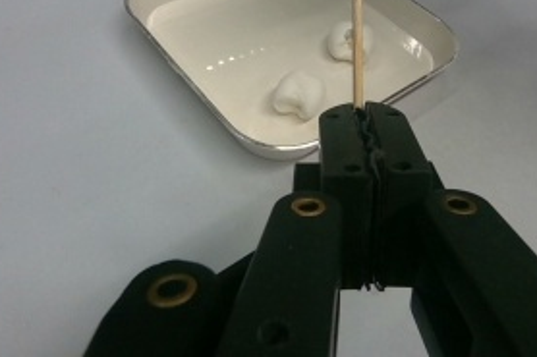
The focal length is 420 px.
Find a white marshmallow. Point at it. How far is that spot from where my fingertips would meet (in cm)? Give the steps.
Where the fingertips would meet: at (354, 153), depth ~ 11.4 cm
White marshmallow: at (300, 89), depth ~ 21.4 cm
Ahead = object depth - fingertip depth = 21.4 - 11.4 = 10.0 cm
Right of the fingertips ~ -1.9 cm
Down from the fingertips ~ -2.6 cm
Distance = sqrt(ahead**2 + right**2 + down**2) = sqrt(10.0**2 + (-1.9)**2 + (-2.6)**2) = 10.5 cm
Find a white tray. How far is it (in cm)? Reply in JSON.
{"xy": [238, 12], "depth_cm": 26.1}
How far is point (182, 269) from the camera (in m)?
0.062
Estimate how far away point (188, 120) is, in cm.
20.5
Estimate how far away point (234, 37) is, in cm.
24.5
